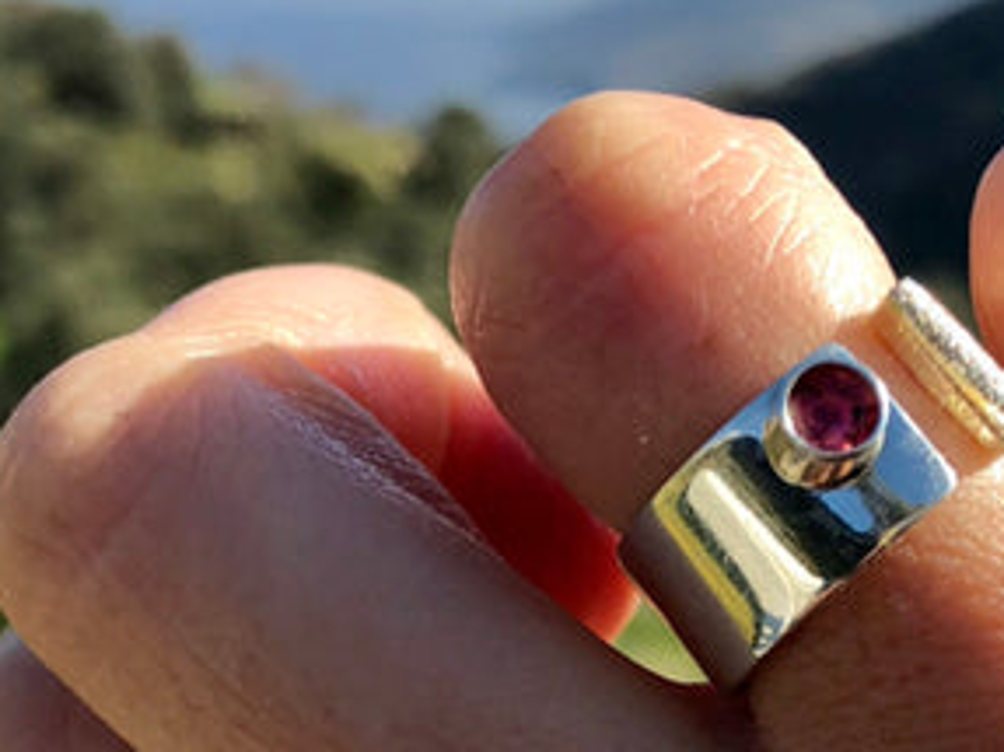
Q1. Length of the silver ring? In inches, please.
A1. 0.8

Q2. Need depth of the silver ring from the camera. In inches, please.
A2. 4.9

